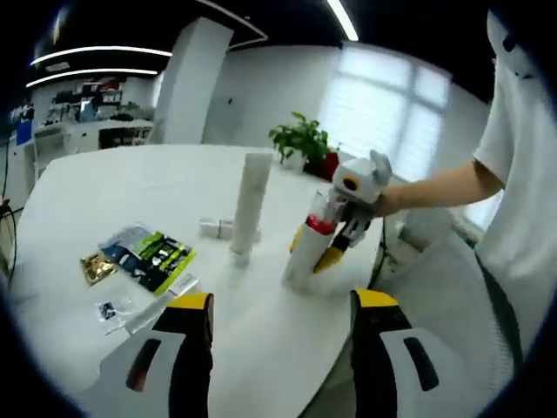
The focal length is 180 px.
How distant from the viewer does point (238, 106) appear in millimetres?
3023

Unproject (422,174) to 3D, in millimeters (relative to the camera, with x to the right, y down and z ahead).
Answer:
(1818, -435, 1866)

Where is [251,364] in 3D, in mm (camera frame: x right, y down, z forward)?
(-34, 179, 154)

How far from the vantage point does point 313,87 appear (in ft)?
7.59

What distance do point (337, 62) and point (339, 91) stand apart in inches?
21.08

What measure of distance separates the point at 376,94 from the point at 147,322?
2820mm

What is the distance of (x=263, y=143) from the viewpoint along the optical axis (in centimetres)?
294.0

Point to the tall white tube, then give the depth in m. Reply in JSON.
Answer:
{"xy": [247, 208], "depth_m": 0.253}

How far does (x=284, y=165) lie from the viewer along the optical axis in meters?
1.12

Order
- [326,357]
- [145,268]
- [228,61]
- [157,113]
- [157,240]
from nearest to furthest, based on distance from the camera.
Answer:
[326,357] → [145,268] → [157,240] → [157,113] → [228,61]

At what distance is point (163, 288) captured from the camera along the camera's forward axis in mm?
202

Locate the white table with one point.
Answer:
(77, 225)

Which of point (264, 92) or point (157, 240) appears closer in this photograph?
point (157, 240)

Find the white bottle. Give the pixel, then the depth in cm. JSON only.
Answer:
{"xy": [305, 252], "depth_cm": 24.8}

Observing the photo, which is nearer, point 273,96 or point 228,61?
point 273,96

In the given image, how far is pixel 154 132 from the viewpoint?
4.478ft

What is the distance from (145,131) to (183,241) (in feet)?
8.45

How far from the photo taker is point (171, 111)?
2112 millimetres

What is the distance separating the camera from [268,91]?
267.2 centimetres

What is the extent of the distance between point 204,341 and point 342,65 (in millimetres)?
3032
